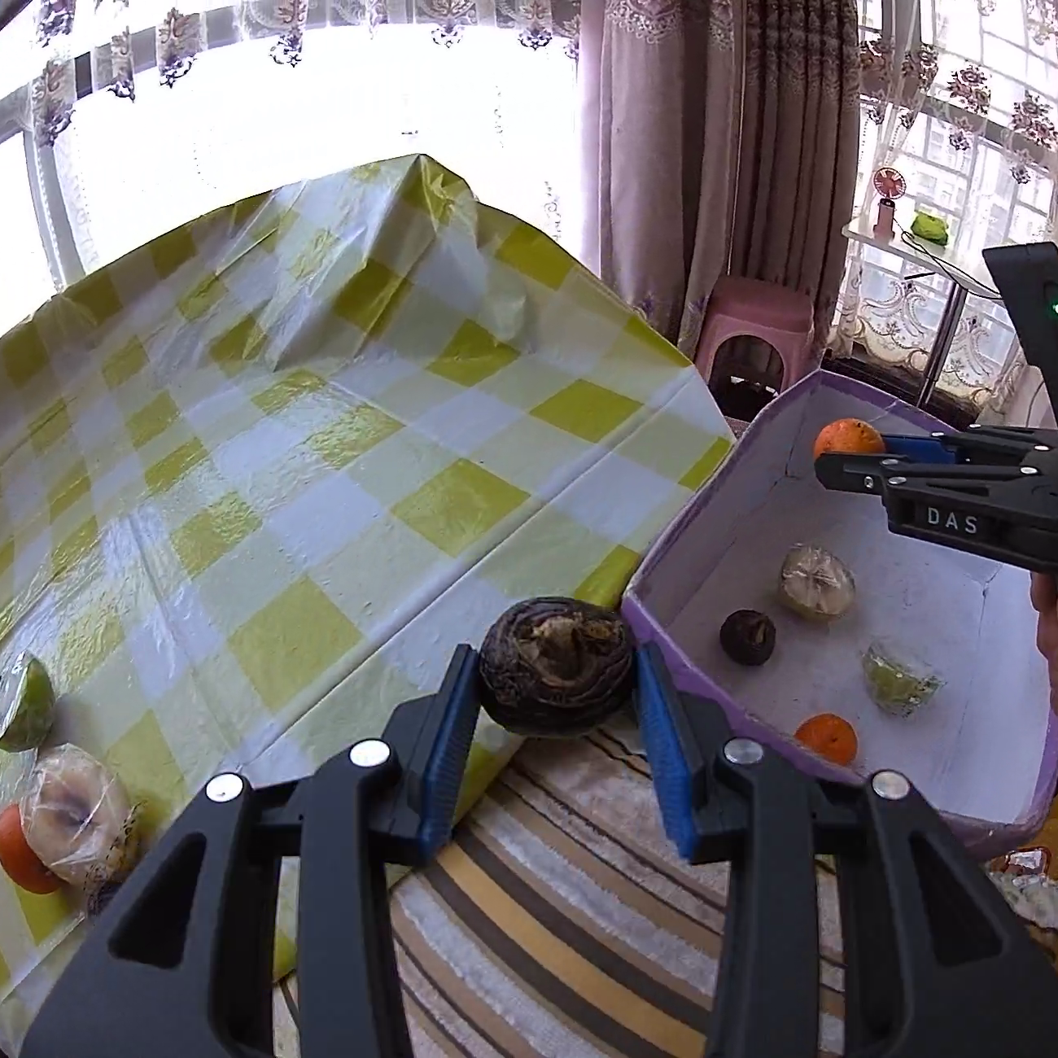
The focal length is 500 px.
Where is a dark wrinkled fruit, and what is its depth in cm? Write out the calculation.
Position in the image: (556, 665)
Edge pixels: (478, 666), (634, 666)
Size in the image = 634 - 478 = 156 px
Physical size ≈ 3.7 cm
Depth = focal length · physical size / size in the image = 500 · 3.7 / 156 = 11.9 cm
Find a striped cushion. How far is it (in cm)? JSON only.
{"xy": [561, 911], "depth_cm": 13.1}
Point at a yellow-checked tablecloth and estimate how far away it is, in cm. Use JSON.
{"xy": [302, 456], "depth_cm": 29.7}
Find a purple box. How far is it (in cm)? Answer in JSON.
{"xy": [672, 527], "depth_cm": 23.7}
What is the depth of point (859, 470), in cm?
19.2
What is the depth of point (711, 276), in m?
1.037
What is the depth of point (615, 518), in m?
0.253
